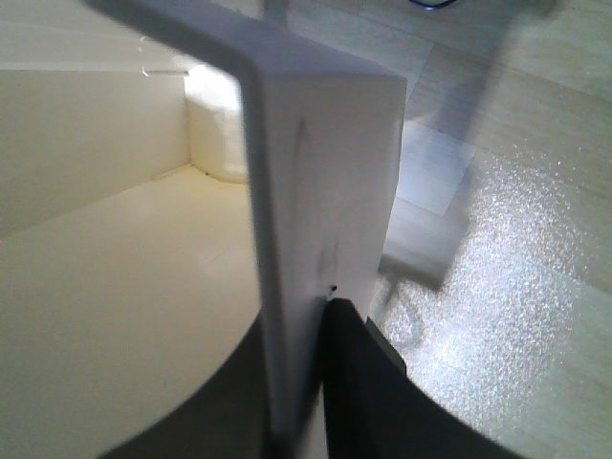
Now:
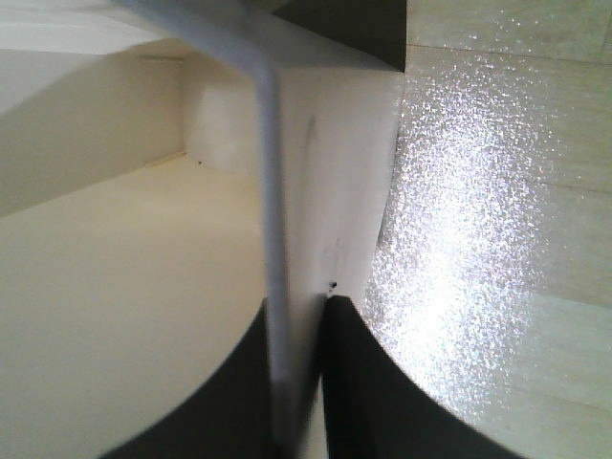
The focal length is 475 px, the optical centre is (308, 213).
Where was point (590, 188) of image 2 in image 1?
out of view
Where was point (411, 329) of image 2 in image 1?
[473, 295]
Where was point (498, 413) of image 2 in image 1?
[525, 382]
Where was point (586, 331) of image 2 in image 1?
out of view
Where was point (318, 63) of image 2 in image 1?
moved
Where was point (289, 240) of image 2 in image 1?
moved
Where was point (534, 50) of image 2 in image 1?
out of view
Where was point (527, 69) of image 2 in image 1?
out of view
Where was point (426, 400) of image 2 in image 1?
on the gripper
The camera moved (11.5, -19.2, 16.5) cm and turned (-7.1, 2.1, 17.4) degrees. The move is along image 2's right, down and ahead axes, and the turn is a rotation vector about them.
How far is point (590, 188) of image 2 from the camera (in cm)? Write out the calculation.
Same point in image 1: out of view, so can't triangulate
Depth ≈ 52.8 cm
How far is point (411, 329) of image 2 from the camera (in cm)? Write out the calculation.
Same point in image 1: (473, 295)
Lens distortion: small
Without the rotation = (473, 295) rotated by (7.1, -2.1, -17.4) degrees = (461, 186)
Disparity in y = 186 - 329 = -143 px
Pixels from centre = 186 - 213 = -27 px
Depth = (focal length · move down - pixels from centre · move ahead) / disparity = (475 · (-19.2) - (-27) · 16.5) / (-143) = (-9120 - (-445.5)) / (-143) = -8674.5 / (-143) = 60.7 cm
